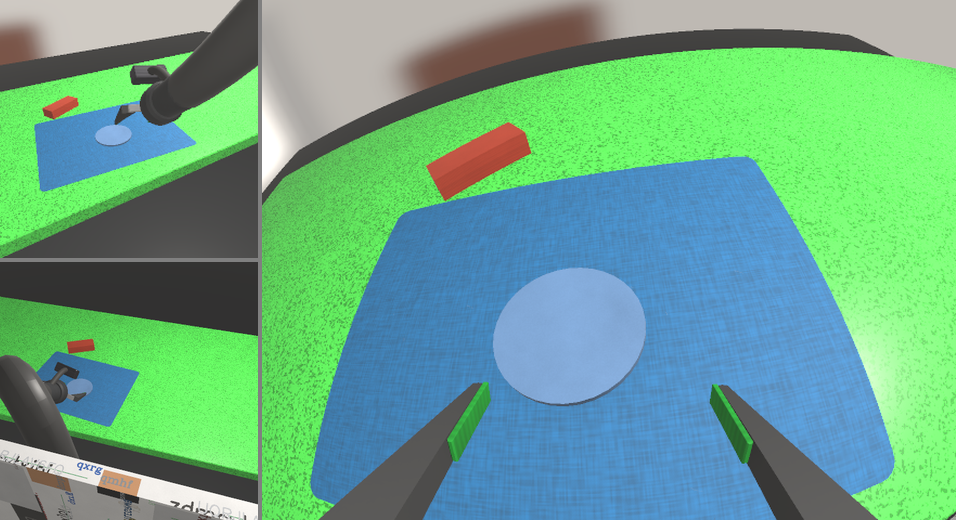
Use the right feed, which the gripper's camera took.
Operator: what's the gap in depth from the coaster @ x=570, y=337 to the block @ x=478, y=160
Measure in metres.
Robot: ~0.115 m.
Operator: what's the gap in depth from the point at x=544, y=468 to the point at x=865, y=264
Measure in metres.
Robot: ~0.046 m.
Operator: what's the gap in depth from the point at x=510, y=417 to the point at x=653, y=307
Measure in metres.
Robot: ~0.033 m.
